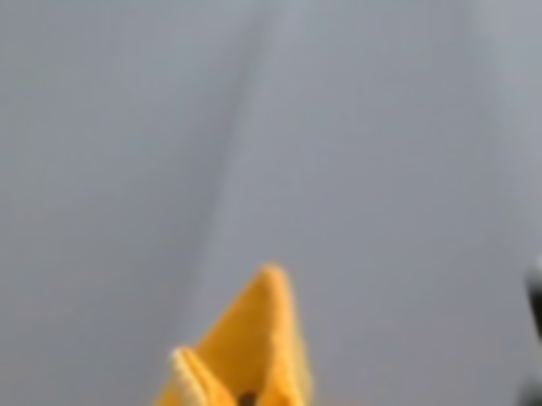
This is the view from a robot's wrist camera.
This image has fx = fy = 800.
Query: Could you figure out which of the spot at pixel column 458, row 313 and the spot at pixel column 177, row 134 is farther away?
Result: the spot at pixel column 177, row 134
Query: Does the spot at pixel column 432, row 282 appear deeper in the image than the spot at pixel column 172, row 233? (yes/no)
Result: no
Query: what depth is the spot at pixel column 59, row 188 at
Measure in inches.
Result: approx. 26.1 inches
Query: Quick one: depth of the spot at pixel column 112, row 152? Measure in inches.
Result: approx. 27.6 inches
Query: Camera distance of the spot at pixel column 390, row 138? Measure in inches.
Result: approx. 28.0 inches
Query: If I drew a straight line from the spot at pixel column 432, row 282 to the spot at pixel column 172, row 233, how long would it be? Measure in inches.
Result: approx. 10.6 inches
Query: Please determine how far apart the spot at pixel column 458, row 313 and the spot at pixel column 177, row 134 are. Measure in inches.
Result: approx. 12.3 inches
